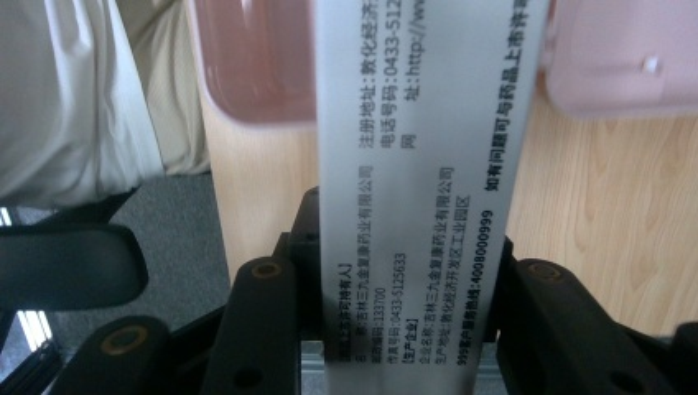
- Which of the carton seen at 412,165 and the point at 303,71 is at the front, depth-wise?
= carton seen at 412,165
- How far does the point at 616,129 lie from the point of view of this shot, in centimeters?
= 30.4
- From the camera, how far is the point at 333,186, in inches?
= 2.5
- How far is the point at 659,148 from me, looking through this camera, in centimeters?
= 31.0
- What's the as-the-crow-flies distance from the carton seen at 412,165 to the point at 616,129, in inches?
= 13.0
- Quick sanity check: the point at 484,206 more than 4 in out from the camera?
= no
